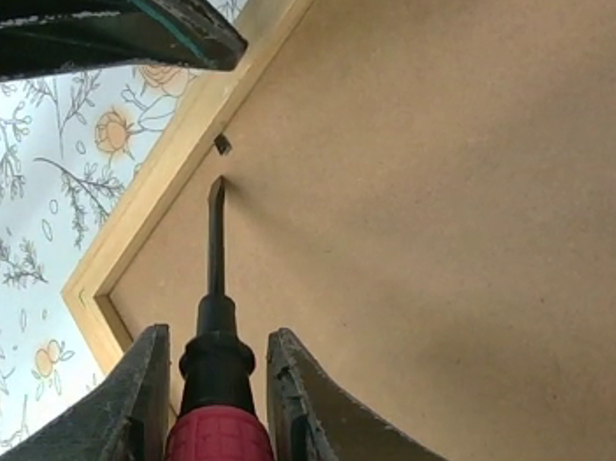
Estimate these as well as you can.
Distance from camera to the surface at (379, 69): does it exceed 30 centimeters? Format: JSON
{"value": false}
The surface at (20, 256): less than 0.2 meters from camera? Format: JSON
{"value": false}
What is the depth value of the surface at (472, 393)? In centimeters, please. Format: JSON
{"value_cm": 17.1}
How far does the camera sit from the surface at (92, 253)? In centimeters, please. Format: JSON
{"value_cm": 25.1}
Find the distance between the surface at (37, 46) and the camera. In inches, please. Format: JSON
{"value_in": 6.9}
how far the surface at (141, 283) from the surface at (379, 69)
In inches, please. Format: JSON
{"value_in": 4.4}
